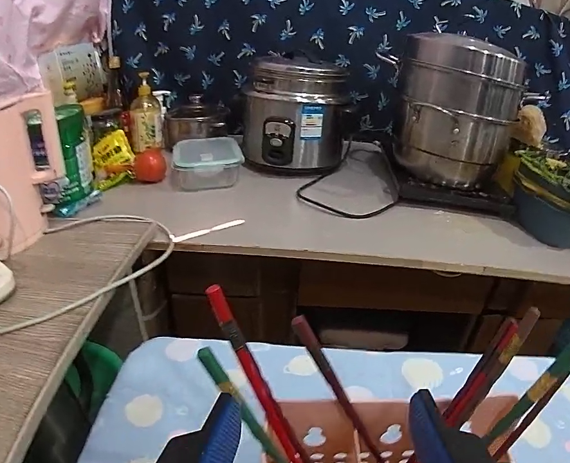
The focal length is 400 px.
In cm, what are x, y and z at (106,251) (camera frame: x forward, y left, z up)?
(56.1, 27.2, -2.2)

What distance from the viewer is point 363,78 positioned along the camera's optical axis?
1.05 metres

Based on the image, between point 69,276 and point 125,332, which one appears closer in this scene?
point 69,276

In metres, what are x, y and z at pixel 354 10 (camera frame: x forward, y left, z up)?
(0.944, -0.170, 0.607)

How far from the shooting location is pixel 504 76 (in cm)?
66.6

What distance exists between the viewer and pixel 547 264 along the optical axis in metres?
0.64

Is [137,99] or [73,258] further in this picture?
[137,99]

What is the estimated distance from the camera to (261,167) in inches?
35.68

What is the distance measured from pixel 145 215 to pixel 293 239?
0.29 metres

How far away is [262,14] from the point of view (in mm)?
979

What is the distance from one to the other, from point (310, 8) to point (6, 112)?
0.79 meters

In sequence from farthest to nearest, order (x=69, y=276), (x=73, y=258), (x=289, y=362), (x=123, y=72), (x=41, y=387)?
(x=123, y=72) > (x=73, y=258) > (x=69, y=276) > (x=289, y=362) > (x=41, y=387)

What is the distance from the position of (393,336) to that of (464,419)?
0.95 m

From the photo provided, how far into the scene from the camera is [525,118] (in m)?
0.81

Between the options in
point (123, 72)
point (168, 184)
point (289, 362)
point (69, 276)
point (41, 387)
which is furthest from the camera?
point (123, 72)

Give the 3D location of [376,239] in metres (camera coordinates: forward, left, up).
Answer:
(0.669, -0.157, -0.012)

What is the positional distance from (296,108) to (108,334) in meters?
0.60

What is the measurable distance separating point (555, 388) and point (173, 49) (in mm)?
1193

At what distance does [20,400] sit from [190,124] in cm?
81.2

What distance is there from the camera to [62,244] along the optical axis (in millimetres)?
576

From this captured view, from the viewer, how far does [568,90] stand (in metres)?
0.87

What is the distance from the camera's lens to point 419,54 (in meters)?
0.73
